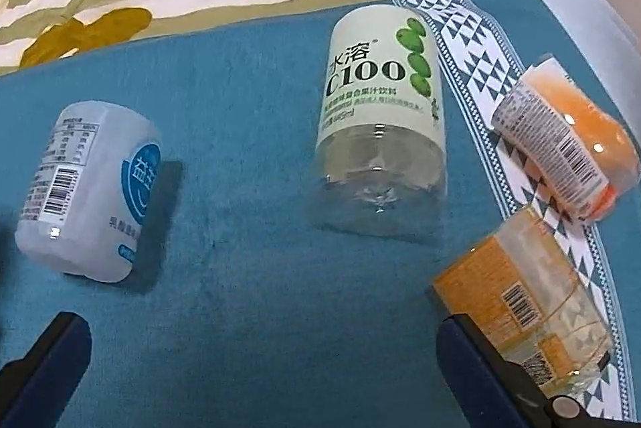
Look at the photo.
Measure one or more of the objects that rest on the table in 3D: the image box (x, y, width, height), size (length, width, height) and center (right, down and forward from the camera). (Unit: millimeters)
- white plastic bottle: [15, 102, 146, 181]; [78, 49, 60]; [-103, -4, 180] mm
- white plastic bottle: [314, 4, 132, 235]; [103, 65, 62]; [30, -47, 203] mm

